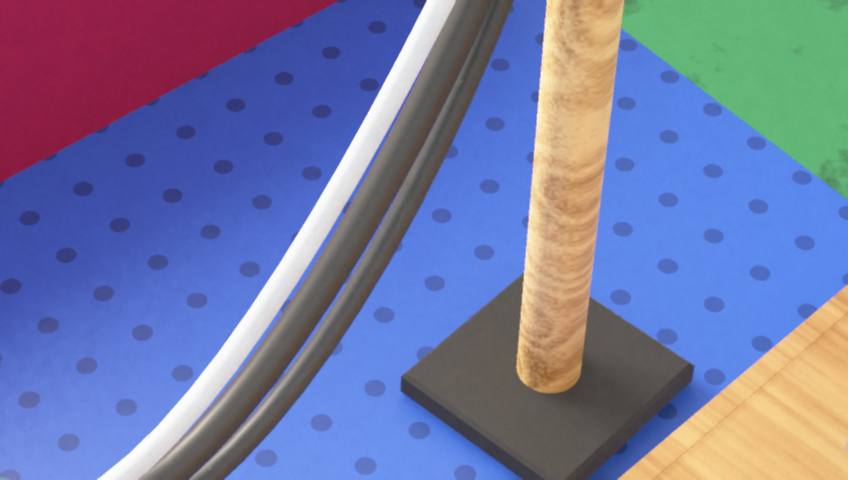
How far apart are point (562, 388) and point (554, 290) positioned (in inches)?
2.73

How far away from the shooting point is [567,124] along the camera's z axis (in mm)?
900

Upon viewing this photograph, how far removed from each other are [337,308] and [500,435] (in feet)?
0.61

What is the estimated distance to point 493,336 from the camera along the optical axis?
1049mm

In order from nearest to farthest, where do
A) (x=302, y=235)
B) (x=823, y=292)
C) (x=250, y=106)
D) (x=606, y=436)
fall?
(x=302, y=235), (x=606, y=436), (x=823, y=292), (x=250, y=106)

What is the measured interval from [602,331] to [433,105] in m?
0.27

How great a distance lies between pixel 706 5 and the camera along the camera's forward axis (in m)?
2.40

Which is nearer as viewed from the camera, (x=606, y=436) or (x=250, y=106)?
(x=606, y=436)

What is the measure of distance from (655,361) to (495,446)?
8.9 cm

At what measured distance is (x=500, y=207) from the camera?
3.693 feet

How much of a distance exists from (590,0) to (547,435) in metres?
0.24

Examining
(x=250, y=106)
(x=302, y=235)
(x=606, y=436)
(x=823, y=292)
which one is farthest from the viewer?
(x=250, y=106)

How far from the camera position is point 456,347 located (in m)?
1.04

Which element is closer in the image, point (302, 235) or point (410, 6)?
point (302, 235)

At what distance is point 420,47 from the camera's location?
0.79m

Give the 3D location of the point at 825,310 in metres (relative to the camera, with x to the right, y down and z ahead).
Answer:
(0.144, 0.025, 0.804)

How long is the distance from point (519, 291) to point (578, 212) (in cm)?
13.6

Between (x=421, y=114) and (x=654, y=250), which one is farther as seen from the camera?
(x=654, y=250)

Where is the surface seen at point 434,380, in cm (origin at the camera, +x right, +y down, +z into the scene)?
(0.5, 6.4, 103.0)

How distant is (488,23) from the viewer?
81.7cm

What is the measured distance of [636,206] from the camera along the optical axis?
1128 millimetres

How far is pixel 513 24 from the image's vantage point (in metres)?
1.22

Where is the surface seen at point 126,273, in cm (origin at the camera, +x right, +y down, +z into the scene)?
(-14.4, 1.6, 109.0)
